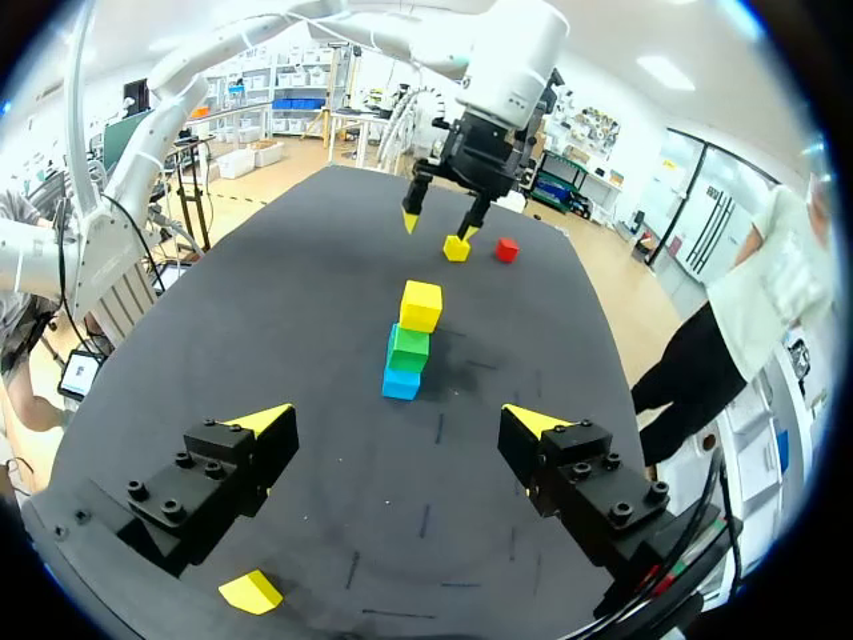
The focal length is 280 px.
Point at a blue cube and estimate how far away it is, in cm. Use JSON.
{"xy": [401, 386], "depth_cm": 24.5}
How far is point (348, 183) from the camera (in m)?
0.61
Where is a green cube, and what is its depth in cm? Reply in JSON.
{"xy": [407, 346], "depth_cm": 23.3}
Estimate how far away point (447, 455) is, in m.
0.23
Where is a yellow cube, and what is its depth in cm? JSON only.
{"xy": [421, 299], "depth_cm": 23.1}
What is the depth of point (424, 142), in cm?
303.2
